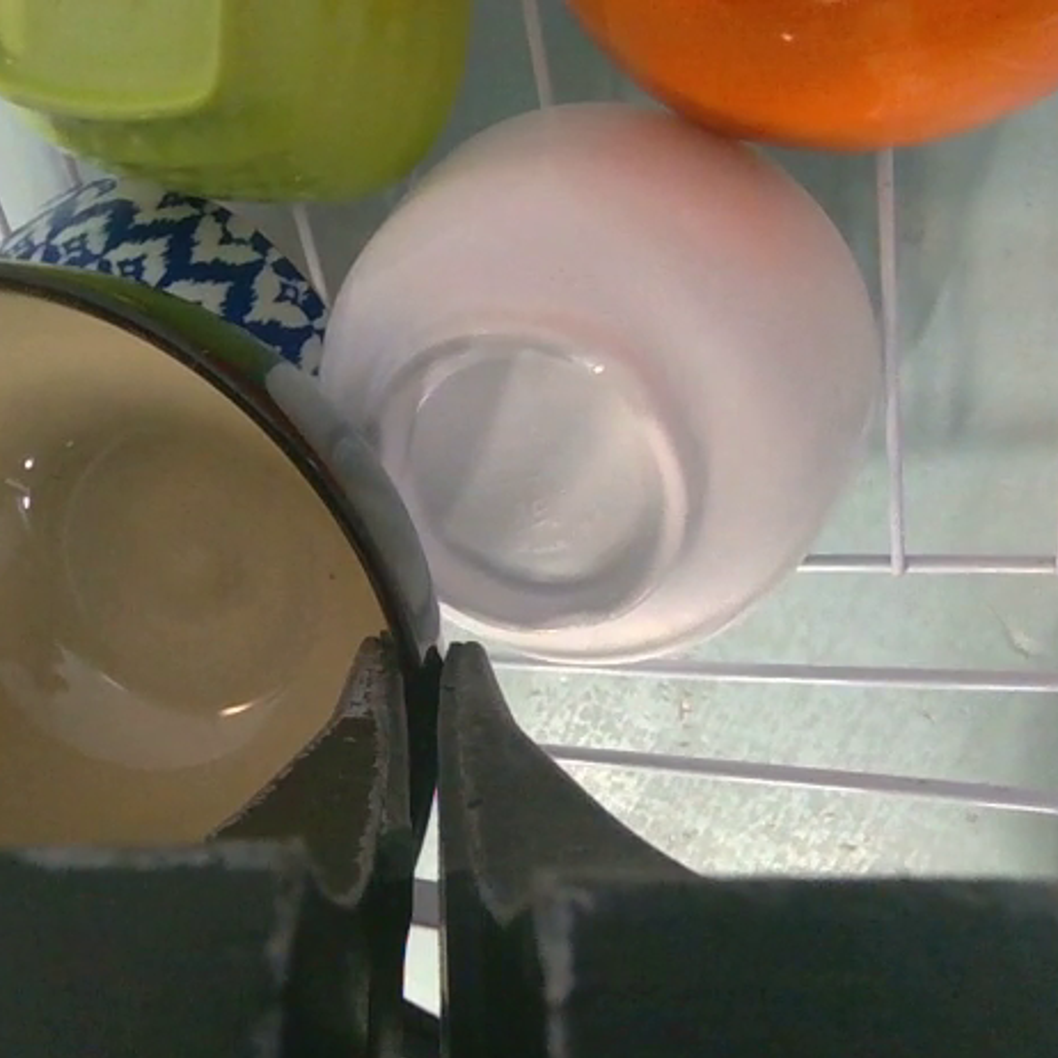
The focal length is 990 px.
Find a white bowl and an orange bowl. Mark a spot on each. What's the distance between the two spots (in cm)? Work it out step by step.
White bowl: pixel (601, 360), depth ~ 15.2 cm
Orange bowl: pixel (837, 74), depth ~ 13.8 cm
Offset in the image plane ~ 4.9 cm
Depth offset = 15.2 - 13.8 = 1.4 cm
Straight-line distance = sqrt(offset in the image plane**2 + depth offset**2) = sqrt(4.9**2 + 1.4**2) = 5.1 cm
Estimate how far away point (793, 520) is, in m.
0.170
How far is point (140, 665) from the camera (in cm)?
18.7
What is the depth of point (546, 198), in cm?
15.7
